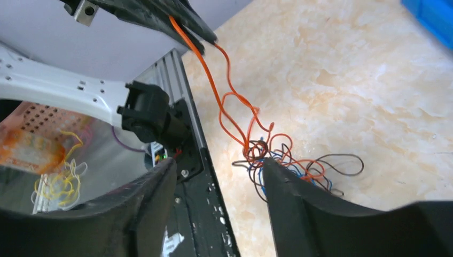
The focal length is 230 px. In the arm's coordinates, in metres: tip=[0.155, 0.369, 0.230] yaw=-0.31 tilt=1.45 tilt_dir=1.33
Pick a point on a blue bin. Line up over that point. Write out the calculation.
Blue bin: at (431, 12)
Going straight down, the gripper lands at: (300, 220)
Offset right in the image ≈ 0.219 m
Offset up in the image ≈ 0.219 m
Image right, in the arm's axes = (cos(yaw), sin(yaw)) = (cos(-0.31), sin(-0.31)) = (0.952, -0.305)
Image up, in the arm's axes = (-sin(yaw), cos(yaw)) = (0.305, 0.952)
Move = offset right × image right + offset up × image up = 0.219 × (0.952, -0.305) + 0.219 × (0.305, 0.952) = (0.275, 0.142) m
Goal = tip + move = (0.155, 0.369) + (0.275, 0.142) = (0.430, 0.511) m
Length of the move = √(0.275² + 0.142²) = 0.309 m
Lined up to begin with (within 0.02 m)? 0.309 ≥ 0.02, so no
